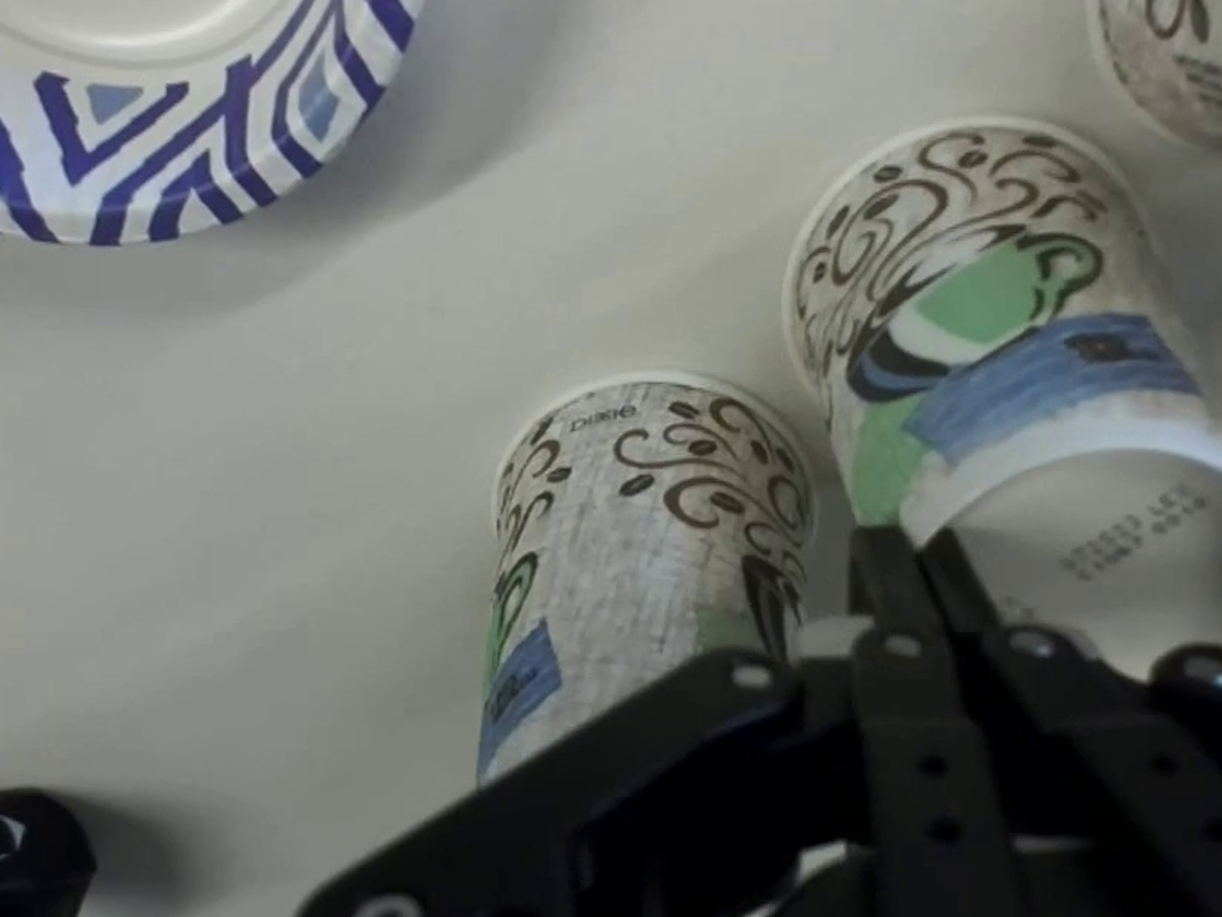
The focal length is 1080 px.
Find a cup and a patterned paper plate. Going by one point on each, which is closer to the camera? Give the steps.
Cup: at (988, 341), depth ≈ 17.7 cm
Patterned paper plate: at (90, 83), depth ≈ 22.2 cm
Depths: 17.7 < 22.2
Closer to the camera: cup
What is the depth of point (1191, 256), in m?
0.258
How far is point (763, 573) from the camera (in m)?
0.230
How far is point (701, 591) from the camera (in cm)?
21.5
